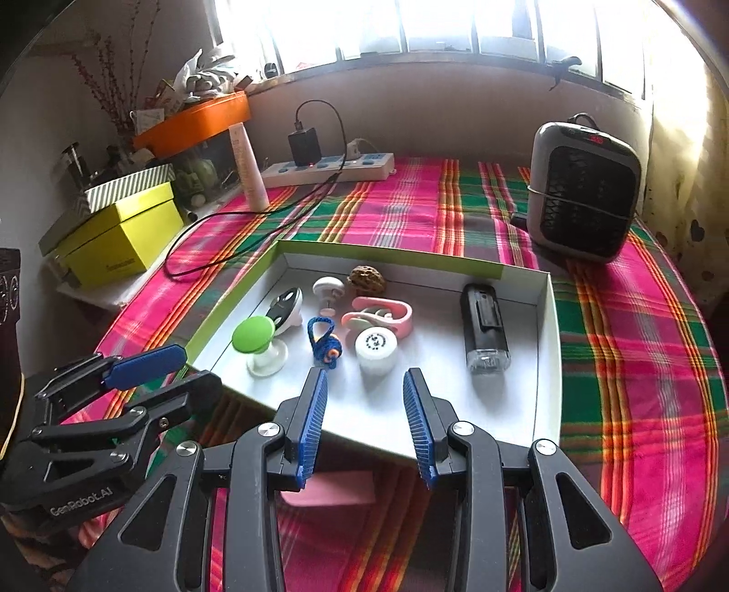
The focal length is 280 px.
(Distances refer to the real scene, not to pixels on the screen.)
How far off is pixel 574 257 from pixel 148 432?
353mm

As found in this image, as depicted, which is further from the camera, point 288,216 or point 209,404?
point 288,216

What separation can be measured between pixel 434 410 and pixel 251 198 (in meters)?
0.41

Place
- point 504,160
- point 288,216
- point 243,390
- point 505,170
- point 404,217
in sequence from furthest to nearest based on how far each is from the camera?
point 504,160, point 505,170, point 288,216, point 404,217, point 243,390

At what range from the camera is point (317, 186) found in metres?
0.43

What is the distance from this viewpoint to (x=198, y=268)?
0.30 metres

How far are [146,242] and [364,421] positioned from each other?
1.462 feet

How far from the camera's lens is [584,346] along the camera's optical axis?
0.16 metres

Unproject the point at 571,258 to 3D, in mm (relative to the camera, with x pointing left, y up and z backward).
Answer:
(-217, 49, -228)

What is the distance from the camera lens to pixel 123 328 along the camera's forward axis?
268mm

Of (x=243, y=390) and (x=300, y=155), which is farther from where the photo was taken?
(x=300, y=155)

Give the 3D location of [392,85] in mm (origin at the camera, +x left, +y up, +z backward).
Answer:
(-61, 433, -424)

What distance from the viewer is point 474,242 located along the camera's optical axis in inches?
10.54

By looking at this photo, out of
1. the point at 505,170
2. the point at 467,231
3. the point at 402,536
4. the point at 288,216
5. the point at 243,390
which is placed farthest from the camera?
the point at 505,170

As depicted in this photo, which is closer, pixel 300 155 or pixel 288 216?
pixel 288 216

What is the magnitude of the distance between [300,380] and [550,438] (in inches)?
6.33

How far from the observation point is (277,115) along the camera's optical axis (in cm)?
51.6

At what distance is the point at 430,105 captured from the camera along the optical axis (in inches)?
16.99

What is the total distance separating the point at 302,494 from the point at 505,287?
197 mm

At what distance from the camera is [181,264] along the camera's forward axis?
0.34 meters

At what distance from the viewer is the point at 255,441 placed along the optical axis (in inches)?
2.81

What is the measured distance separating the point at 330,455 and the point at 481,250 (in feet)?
0.74

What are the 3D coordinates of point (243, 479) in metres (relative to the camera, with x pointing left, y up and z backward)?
(0.030, -0.044, -0.056)
